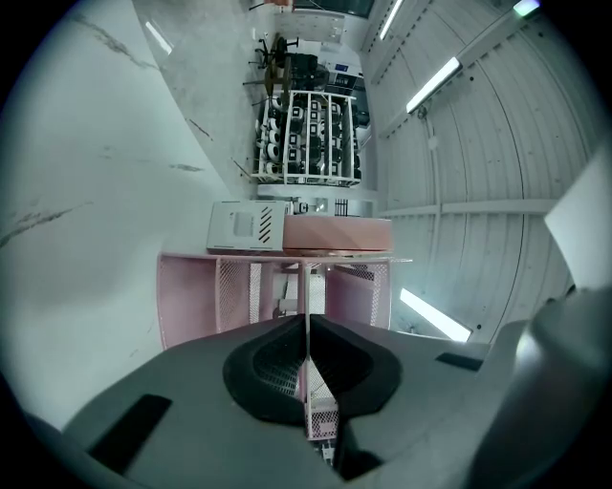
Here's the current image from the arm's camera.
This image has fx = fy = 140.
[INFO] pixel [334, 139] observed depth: 255 cm
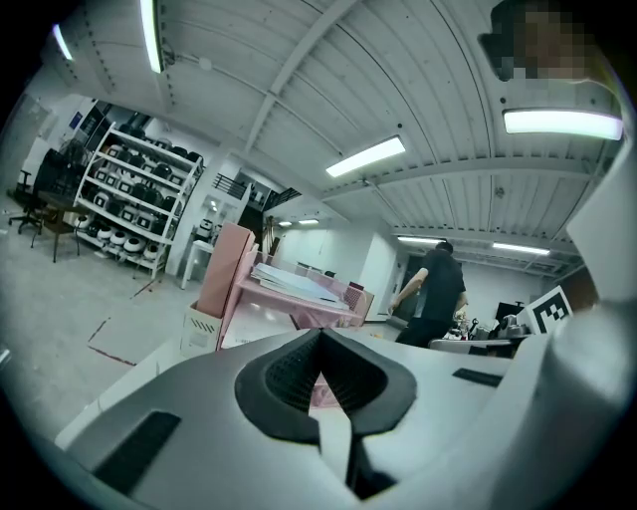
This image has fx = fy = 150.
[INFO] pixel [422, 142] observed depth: 136 cm
